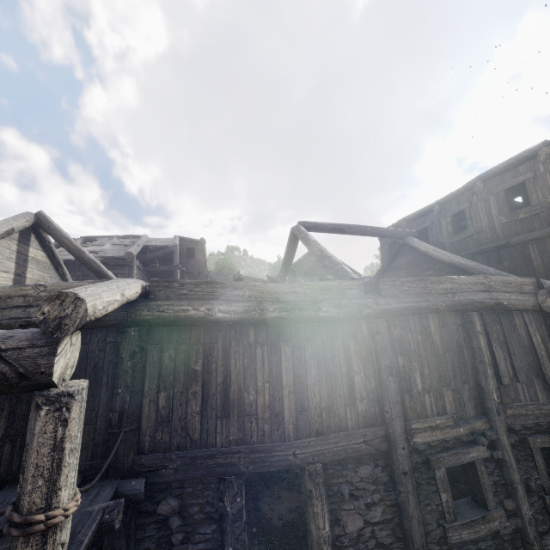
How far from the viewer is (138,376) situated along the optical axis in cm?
457

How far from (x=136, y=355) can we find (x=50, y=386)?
6.80ft

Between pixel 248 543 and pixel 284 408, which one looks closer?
pixel 284 408

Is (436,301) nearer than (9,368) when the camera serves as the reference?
No

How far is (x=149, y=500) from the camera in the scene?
432 centimetres

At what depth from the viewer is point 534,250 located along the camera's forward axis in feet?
30.3

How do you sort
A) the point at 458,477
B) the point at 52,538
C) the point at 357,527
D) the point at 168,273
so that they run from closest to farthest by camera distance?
the point at 52,538
the point at 357,527
the point at 458,477
the point at 168,273

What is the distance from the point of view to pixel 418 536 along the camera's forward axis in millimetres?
4875

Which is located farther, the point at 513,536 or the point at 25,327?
the point at 513,536

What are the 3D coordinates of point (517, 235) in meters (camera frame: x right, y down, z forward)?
(8.68, -1.43, 9.84)

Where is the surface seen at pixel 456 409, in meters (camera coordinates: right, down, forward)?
(3.81, 2.82, 5.76)

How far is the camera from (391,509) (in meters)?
4.98

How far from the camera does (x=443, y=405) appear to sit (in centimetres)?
570

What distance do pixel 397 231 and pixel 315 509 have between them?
1005cm

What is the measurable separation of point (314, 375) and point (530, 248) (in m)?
9.37

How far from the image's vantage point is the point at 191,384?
15.5 ft

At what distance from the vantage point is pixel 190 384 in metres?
4.73

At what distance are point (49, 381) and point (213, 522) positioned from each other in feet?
12.2

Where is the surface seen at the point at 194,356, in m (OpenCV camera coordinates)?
(-1.42, 1.43, 4.85)

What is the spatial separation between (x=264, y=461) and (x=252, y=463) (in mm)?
209

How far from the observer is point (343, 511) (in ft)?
15.8

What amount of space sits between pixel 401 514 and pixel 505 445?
2674 mm

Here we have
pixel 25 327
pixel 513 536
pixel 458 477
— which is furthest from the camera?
pixel 458 477
